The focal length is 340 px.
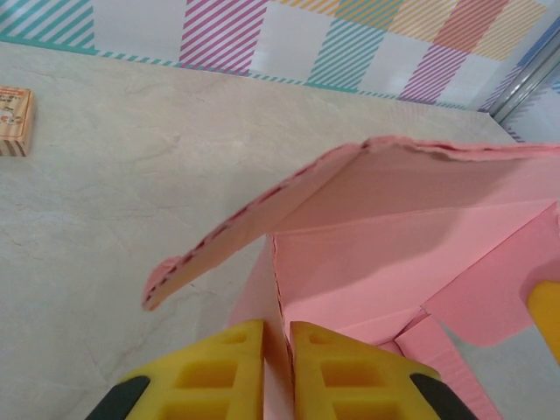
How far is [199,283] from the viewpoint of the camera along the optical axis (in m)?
0.219

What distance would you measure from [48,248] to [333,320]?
0.169m

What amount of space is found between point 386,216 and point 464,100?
2.095 feet

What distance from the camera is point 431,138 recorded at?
473 millimetres

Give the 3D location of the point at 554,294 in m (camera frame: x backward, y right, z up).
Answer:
(-0.144, 0.118, -0.035)

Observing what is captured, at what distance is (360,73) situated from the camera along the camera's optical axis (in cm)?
49.2

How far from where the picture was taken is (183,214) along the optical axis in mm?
250

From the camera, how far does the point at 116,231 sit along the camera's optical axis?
22.4cm

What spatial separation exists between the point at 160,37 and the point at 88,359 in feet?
1.077

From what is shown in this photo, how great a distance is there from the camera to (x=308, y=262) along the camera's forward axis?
10.5cm

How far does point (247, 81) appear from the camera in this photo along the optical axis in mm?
403

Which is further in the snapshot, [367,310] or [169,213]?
[169,213]

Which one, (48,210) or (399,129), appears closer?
(48,210)

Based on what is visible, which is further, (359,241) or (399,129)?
(399,129)

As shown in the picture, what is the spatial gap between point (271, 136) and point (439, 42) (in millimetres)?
332

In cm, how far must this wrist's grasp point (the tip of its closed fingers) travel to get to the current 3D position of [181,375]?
3.3

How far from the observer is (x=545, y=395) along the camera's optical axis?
0.255 meters

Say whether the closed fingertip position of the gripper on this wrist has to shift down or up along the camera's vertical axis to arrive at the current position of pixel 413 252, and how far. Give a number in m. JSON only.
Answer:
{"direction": "up", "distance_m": 0.020}

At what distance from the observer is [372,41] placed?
457 mm

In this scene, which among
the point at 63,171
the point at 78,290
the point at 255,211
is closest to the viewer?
the point at 255,211

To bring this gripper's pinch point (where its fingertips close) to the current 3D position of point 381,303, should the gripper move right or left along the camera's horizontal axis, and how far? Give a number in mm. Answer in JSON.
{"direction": "right", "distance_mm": 49}

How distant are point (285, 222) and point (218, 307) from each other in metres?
0.149

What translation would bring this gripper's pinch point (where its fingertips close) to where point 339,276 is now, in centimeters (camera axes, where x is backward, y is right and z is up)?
(-2.8, 2.2, 1.2)

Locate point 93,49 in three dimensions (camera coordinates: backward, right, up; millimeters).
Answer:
(-355, -190, 169)

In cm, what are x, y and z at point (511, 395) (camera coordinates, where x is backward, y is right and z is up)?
(-24.5, 17.0, -13.2)

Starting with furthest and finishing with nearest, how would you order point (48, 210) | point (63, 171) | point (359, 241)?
point (63, 171) > point (48, 210) > point (359, 241)

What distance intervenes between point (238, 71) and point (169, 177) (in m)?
0.219
